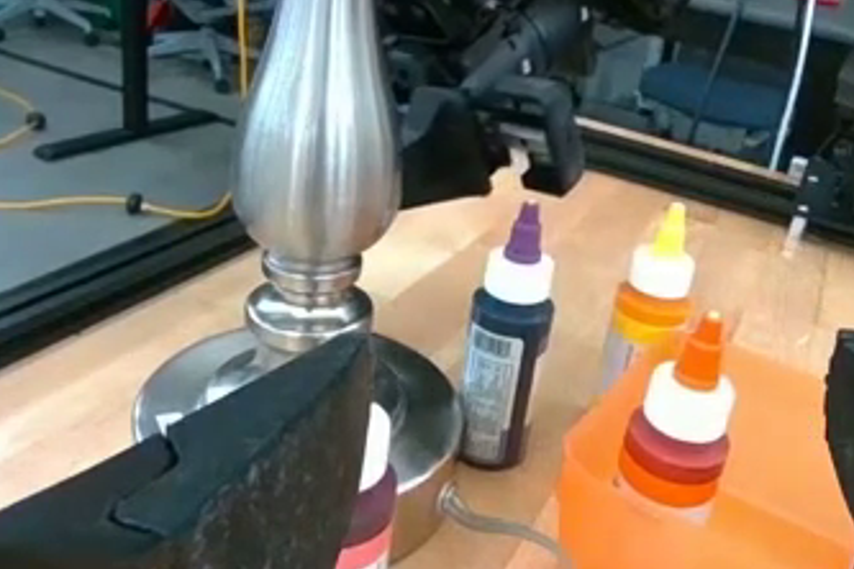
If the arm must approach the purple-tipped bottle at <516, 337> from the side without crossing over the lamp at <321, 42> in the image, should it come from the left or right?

Right

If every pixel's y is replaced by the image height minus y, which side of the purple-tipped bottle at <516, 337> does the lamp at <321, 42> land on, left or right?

Left

